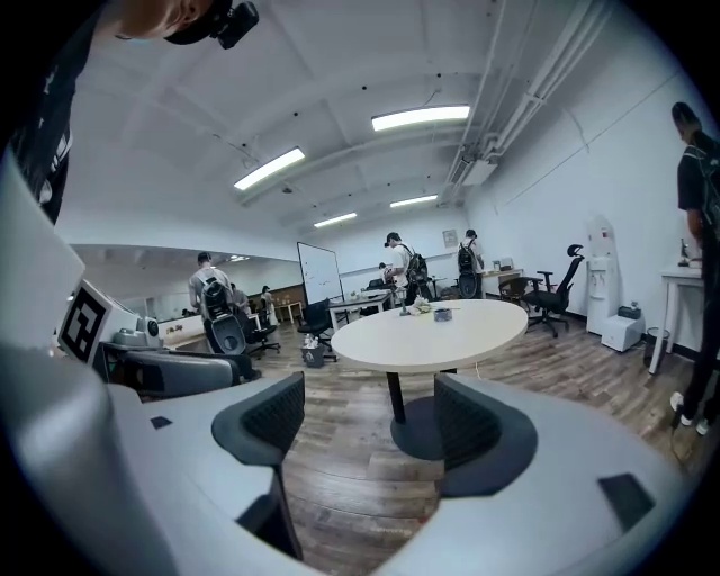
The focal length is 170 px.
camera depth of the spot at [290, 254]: 17.3 feet
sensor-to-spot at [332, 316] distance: 8.2 feet
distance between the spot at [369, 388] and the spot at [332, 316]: 4.0 feet
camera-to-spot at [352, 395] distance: 4.9 feet
